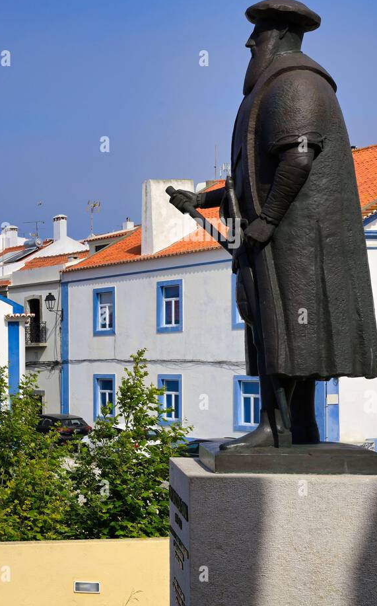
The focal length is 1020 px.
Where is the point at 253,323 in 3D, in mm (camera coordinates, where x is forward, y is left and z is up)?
(6122, -387, -122)

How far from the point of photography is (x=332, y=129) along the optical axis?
590 cm

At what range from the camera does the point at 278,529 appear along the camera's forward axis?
17.9ft

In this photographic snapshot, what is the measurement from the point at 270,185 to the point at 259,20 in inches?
42.6

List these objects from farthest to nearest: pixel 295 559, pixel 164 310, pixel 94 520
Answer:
pixel 164 310 → pixel 94 520 → pixel 295 559

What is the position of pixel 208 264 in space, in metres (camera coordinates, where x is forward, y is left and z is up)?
(28.38, -0.55, 1.08)

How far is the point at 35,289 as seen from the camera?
125 feet

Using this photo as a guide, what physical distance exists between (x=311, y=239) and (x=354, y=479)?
137 cm

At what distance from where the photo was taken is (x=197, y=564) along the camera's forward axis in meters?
5.49

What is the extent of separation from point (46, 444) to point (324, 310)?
5.77 meters

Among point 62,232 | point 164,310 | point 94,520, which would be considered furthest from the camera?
point 62,232

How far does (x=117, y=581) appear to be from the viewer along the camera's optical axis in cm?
897

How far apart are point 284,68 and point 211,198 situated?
3.21 feet

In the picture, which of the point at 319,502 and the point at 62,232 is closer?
the point at 319,502

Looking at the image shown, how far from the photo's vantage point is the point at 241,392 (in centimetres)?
2718

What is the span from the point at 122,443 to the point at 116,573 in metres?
1.36

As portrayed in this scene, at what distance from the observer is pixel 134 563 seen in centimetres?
897

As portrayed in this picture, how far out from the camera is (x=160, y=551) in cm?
898

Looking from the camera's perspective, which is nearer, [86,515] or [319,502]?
[319,502]

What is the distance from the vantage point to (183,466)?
242 inches

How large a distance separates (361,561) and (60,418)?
27490mm

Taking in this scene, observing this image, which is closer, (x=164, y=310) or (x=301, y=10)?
(x=301, y=10)

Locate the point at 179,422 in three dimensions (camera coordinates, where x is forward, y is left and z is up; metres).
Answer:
(10.54, 0.09, -1.22)
